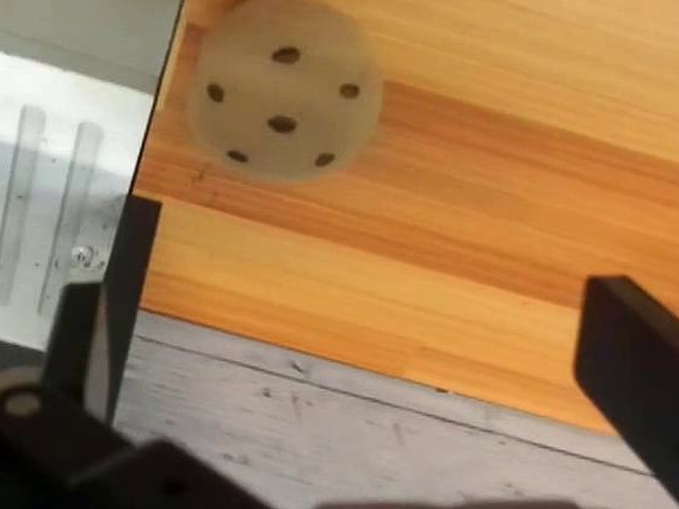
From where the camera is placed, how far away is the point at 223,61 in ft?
0.903

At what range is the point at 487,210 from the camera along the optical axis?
34.2 centimetres

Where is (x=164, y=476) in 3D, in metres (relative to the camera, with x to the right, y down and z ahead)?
(-0.019, 0.023, 0.092)

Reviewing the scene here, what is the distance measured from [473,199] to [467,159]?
0.019m

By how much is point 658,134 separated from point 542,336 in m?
0.104

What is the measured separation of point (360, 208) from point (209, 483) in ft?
0.824

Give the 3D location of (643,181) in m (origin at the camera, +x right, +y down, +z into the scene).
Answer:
(0.108, -0.027, 0.336)

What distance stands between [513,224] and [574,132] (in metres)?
0.044

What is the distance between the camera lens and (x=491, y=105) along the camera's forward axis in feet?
1.020

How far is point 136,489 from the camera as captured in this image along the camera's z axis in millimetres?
89

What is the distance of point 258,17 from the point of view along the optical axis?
26.9cm

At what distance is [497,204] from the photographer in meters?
0.341

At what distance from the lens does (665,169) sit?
0.332m

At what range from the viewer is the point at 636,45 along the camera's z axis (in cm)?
29.9

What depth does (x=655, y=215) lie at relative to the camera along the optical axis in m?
0.346

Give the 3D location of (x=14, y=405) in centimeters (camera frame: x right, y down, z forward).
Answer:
(-4.1, 1.9, 10.8)

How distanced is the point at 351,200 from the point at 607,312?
0.605 ft
